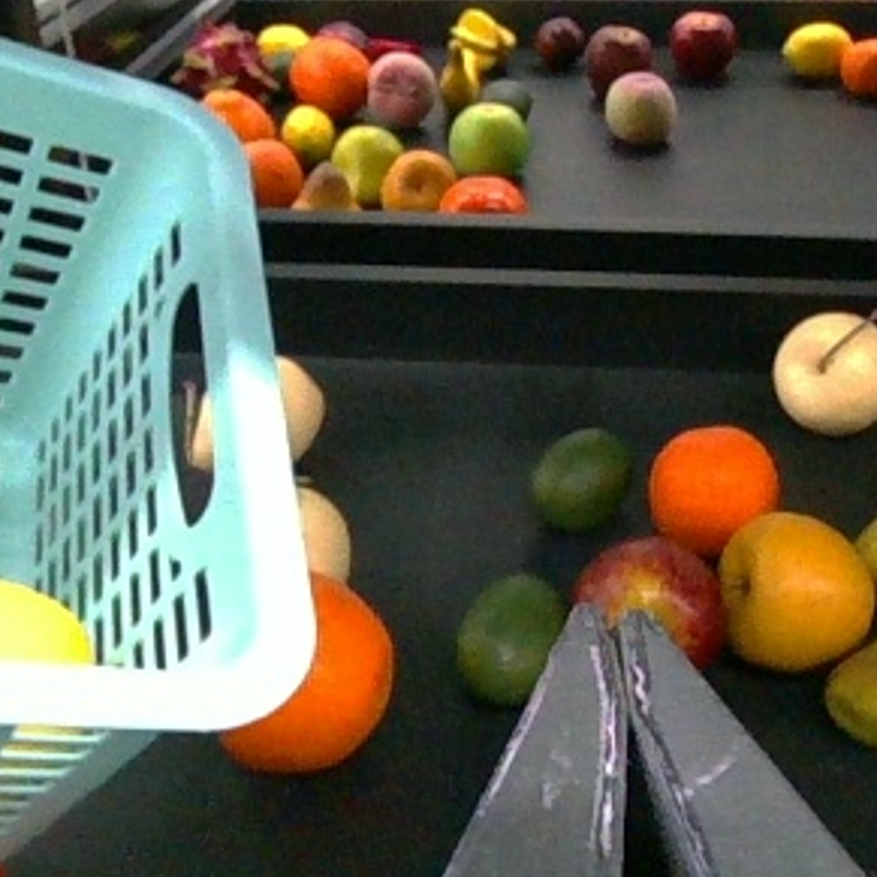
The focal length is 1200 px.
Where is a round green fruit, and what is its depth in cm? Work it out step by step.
Pixel: (513, 622)
Edges: (478, 696), (535, 576)
Span in pixels = sqrt((535 - 478)^2 + (696 - 576)^2) = 133 px
Real span ≈ 7.4 cm
Depth = focal length * real span / span in pixels = 1200 * 7.4 / 133 = 66.8 cm
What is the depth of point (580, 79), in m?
1.500
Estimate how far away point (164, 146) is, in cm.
50.2
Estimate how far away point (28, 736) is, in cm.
34.1
